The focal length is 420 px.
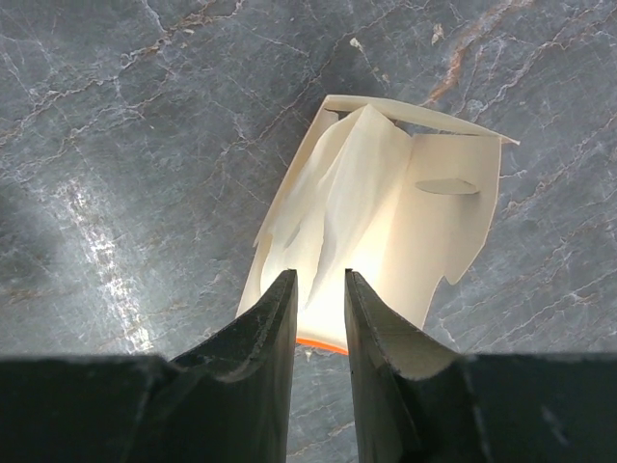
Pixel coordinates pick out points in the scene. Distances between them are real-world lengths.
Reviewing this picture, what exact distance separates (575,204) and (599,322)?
0.103 meters

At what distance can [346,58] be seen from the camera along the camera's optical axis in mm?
224

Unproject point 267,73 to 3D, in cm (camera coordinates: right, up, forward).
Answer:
(-2.1, 8.3, 21.9)

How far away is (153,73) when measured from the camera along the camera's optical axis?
0.210 meters

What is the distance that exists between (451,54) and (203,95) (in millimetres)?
140

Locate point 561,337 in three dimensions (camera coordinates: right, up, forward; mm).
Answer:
(191, -80, 303)

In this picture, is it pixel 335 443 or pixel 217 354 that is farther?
pixel 335 443

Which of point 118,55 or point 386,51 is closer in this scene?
point 118,55

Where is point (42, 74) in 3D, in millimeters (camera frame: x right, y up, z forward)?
(-127, 75, 202)

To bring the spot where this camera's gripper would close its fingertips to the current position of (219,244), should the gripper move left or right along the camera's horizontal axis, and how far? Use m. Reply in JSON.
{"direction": "left", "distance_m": 0.055}

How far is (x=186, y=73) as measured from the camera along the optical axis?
21.3 cm

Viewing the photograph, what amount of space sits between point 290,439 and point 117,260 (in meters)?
0.164

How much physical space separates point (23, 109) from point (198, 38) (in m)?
0.091

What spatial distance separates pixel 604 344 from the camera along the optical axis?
314 millimetres

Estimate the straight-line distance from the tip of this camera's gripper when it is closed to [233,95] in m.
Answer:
0.121

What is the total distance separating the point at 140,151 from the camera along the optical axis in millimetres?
219

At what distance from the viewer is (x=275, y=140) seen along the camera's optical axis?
229 millimetres

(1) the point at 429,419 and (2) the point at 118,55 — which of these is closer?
(1) the point at 429,419

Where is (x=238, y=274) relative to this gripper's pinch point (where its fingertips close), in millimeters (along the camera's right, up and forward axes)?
(-45, -7, 96)

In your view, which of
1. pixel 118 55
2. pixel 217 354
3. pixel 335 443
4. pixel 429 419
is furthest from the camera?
pixel 335 443

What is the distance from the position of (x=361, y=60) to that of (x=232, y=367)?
0.198 meters

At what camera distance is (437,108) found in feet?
0.788

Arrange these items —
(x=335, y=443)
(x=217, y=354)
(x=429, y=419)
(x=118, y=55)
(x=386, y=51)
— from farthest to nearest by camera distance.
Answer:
(x=335, y=443)
(x=386, y=51)
(x=118, y=55)
(x=217, y=354)
(x=429, y=419)

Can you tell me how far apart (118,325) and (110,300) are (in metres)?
0.016

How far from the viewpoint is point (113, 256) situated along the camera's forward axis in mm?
230

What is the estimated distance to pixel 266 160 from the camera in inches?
9.10

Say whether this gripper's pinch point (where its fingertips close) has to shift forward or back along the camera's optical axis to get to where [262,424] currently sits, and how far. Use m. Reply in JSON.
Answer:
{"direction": "back", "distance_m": 0.085}
